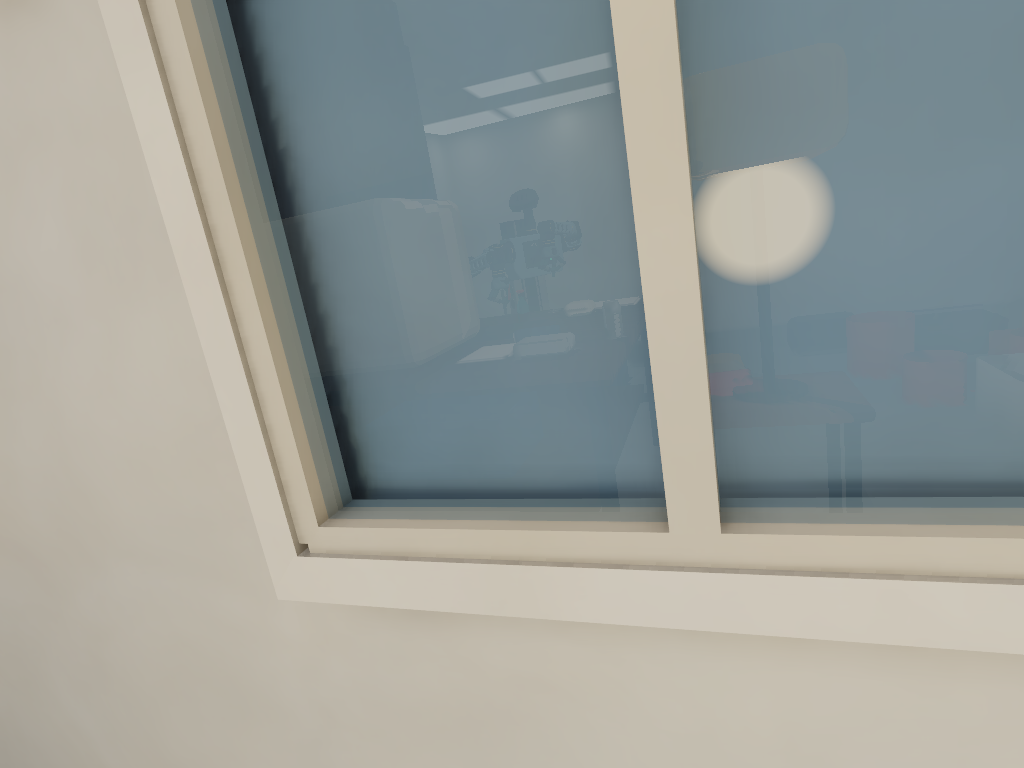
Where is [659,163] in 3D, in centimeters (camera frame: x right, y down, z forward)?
(9.2, -13.8, 35.6)

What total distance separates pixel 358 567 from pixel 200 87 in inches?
16.62

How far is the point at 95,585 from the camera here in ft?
2.79

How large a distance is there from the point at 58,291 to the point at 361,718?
658 millimetres

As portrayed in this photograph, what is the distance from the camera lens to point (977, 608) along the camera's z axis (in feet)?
1.19

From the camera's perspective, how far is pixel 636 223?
370mm

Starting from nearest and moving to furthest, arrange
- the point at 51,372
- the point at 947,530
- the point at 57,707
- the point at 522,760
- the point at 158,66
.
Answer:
the point at 947,530 → the point at 158,66 → the point at 522,760 → the point at 51,372 → the point at 57,707

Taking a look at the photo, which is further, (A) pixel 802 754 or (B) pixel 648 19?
(A) pixel 802 754

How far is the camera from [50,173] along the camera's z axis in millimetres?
652

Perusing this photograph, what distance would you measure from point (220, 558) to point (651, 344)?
25.36 inches

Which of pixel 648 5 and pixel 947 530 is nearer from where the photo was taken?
pixel 648 5

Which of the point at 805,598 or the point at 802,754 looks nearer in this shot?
the point at 805,598

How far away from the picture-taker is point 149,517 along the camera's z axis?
30.14 inches

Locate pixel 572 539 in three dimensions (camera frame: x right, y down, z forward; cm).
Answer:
(4.8, 12.3, 45.2)

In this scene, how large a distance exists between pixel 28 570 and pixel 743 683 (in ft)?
3.42

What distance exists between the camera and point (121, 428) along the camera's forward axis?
0.73 metres

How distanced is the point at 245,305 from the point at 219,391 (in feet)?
0.29

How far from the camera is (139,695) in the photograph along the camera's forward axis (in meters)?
0.90

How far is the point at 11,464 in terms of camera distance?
0.83 m

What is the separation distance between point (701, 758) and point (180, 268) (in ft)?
2.27

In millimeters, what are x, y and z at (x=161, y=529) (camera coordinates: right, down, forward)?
(-470, 195, 765)

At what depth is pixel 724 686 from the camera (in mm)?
556

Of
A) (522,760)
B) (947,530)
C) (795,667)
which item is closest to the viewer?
(947,530)
